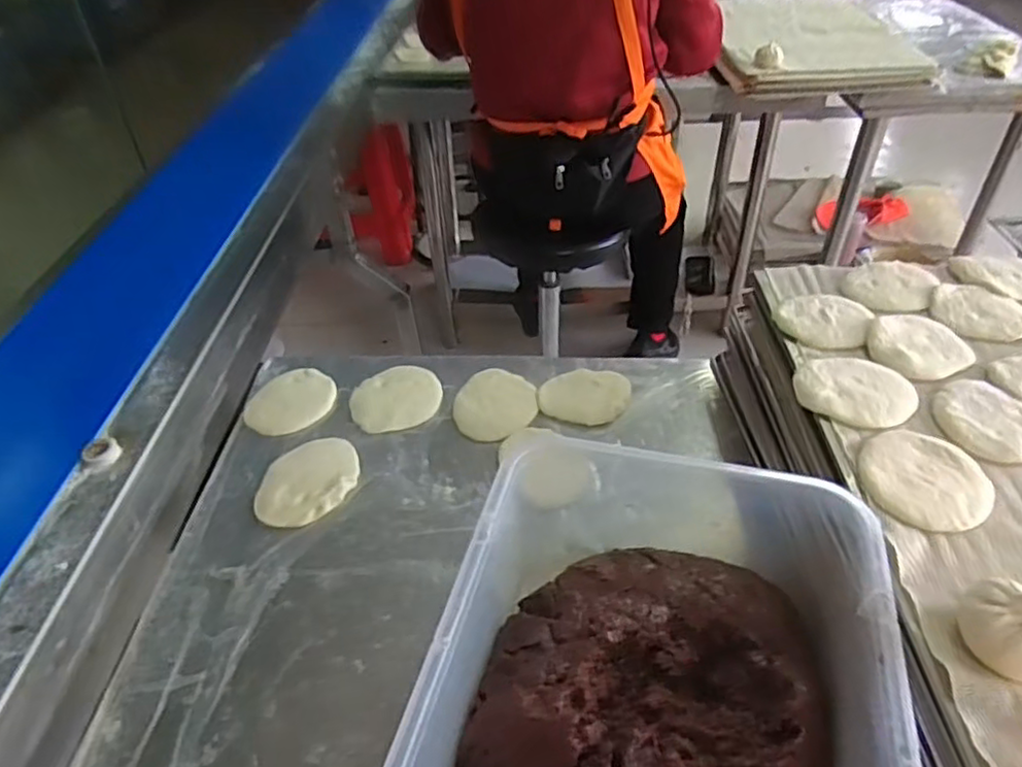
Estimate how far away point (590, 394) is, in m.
0.75
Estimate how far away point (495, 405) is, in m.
0.75
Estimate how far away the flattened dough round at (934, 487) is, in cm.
51.2
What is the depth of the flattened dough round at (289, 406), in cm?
76.6
